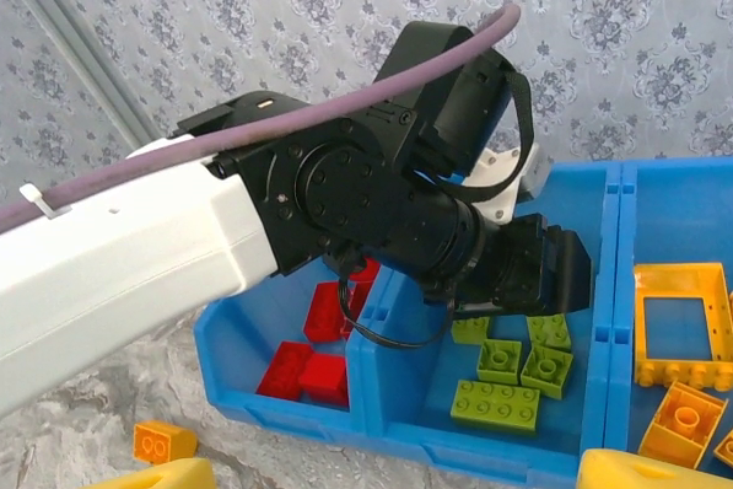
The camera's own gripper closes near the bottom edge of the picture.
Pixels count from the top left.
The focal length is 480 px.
(1) I need the approach-axis distance from the fingertips to the blue tray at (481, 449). In centimeters, please. Leave out the unit.
Solution: 16.7
(2) how far do I still have to push forward to be even with the orange brick
In centimeters, please. Leave out the unit.
Solution: 25.8
(3) Could you work out how far sideways the hand has to go to line up with the blue tray (centimeters)?
Solution: right 5.8
